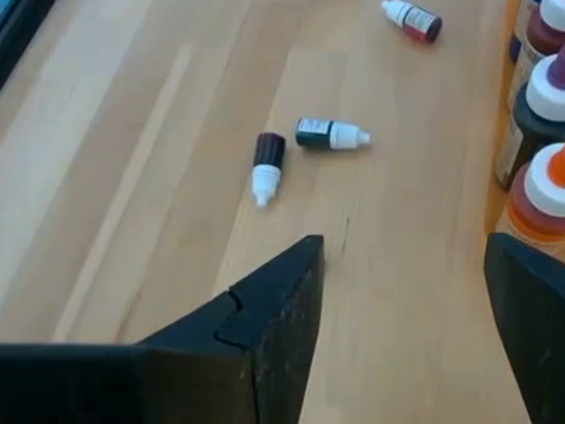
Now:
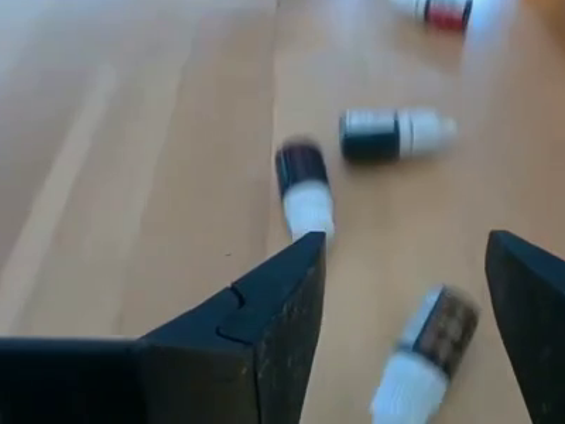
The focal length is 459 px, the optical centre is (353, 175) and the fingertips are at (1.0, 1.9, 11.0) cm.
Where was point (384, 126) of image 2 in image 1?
[322, 130]
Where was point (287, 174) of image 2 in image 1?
[260, 154]
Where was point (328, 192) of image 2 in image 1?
[279, 171]
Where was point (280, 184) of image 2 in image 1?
[255, 158]
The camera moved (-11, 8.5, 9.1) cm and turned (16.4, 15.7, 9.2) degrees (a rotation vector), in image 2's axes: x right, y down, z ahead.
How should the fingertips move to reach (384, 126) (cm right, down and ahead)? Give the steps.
In image 1: (322, 130)
Lens distortion: small
Corrected for the turn = (322, 130) rotated by (-16.4, -15.7, -9.2) degrees = (192, 281)
Parallax in x = 192 - 384 = -192 px
Pixels from centre = 192 - 353 = -161 px
Depth = (focal length * move right - pixels from centre * move ahead) / parallax = (459 * (-11) - (-161) * 9.1) / (-192) = (-5049 - (-1465.1)) / (-192) = -3583.9 / (-192) = 18.7 cm
Right of the camera = (x - centre x) * depth / focal length = (384 - 353) * 18.7 / 459 = 1.3 cm
Down from the camera = (y - centre y) * depth / focal length = (126 - 175) * 18.7 / 459 = -2.0 cm
From the fingertips = (right, down, depth) - fingertips = (1.3, -2.0, 18.7) - (1.0, 1.9, 11.0) = (0.3, -3.9, 7.7) cm
Between the fingers? no
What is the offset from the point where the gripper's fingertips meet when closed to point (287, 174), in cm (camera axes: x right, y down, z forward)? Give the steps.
In image 1: (260, 154)
Lens distortion: small
Corrected for the turn = (260, 154) rotated by (-16.4, -15.7, -9.2) degrees = (120, 322)
Parallax in x = 120 - 287 = -167 px
Pixels from centre = 120 - 353 = -233 px
Depth = (focal length * move right - pixels from centre * move ahead) / parallax = (459 * (-11) - (-233) * 9.1) / (-167) = (-5049 - (-2120.3)) / (-167) = -2928.7 / (-167) = 17.5 cm
Right of the camera = (x - centre x) * depth / focal length = (287 - 353) * 17.5 / 459 = -2.5 cm
Down from the camera = (y - centre y) * depth / focal length = (174 - 175) * 17.5 / 459 = 0.0 cm
From the fingertips = (right, down, depth) - fingertips = (-2.5, 0.0, 17.5) - (1.0, 1.9, 11.0) = (-3.5, -1.9, 6.5) cm
Between the fingers? no
